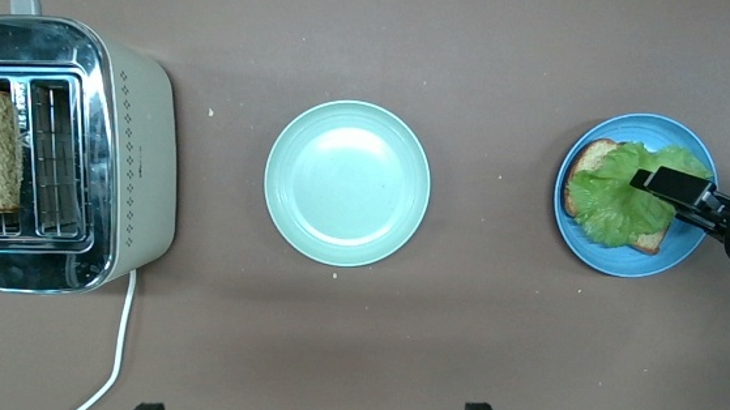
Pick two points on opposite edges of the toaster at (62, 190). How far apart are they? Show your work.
Actual size ≈ 24.3 cm
Edge pixels: (50, 17), (69, 291)
Size in the image = sqrt((69 - 50)^2 + (291 - 17)^2) = 275 px
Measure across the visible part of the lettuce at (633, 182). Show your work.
Actual size ≈ 10.8 cm
Edge pixels: (613, 151), (663, 227)
Size in the image = sqrt((663 - 613)^2 + (227 - 151)^2) = 91 px
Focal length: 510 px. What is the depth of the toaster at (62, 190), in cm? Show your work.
Distance = focal length * actual size / size in the image = 510 * 24.3 / 275 = 45.1 cm
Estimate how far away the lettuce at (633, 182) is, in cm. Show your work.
Distance = focal length * actual size / size in the image = 510 * 10.8 / 91 = 60.5 cm
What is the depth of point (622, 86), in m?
0.615
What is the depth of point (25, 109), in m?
0.445
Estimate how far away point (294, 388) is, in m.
0.662
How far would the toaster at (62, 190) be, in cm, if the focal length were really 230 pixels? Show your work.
Distance = focal length * actual size / size in the image = 230 * 24.3 / 275 = 20.3 cm
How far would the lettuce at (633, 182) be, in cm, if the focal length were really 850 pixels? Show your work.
Distance = focal length * actual size / size in the image = 850 * 10.8 / 91 = 100.9 cm
